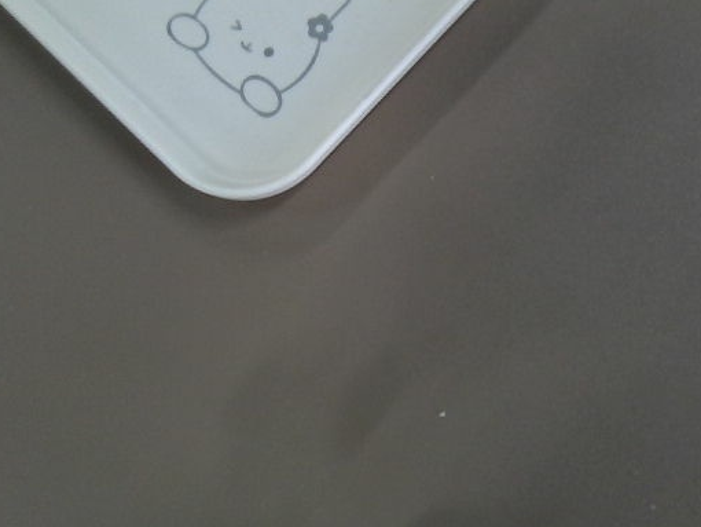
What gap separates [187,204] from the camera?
234mm

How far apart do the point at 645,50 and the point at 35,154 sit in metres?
0.226

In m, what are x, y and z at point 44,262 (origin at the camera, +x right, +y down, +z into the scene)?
(-0.114, 0.000, 0.239)

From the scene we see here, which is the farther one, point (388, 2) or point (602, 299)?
point (388, 2)

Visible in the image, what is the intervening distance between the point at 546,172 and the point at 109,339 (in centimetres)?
16.3

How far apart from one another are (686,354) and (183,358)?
16.5 cm

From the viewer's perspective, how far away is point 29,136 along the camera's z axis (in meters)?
0.251

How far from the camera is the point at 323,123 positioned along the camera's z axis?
226mm

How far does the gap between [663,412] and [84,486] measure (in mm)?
193

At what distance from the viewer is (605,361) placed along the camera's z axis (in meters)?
0.198

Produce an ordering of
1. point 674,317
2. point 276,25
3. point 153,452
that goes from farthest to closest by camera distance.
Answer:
point 276,25 → point 153,452 → point 674,317

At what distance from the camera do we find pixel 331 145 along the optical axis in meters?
0.216

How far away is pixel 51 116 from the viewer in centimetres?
25.1

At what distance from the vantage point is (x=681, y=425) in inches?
7.50

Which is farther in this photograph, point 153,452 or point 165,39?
point 165,39

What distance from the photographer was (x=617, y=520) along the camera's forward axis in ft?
0.618

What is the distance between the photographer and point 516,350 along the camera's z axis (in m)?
0.203

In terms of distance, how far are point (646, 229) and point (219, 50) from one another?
165 millimetres

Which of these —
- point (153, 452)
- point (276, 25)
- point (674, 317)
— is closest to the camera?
point (674, 317)

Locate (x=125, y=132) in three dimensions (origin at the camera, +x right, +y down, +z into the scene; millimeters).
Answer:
(-85, -49, 244)

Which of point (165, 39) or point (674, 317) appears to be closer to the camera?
point (674, 317)

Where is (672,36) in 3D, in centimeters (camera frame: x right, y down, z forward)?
(10.9, -7.7, 21.6)
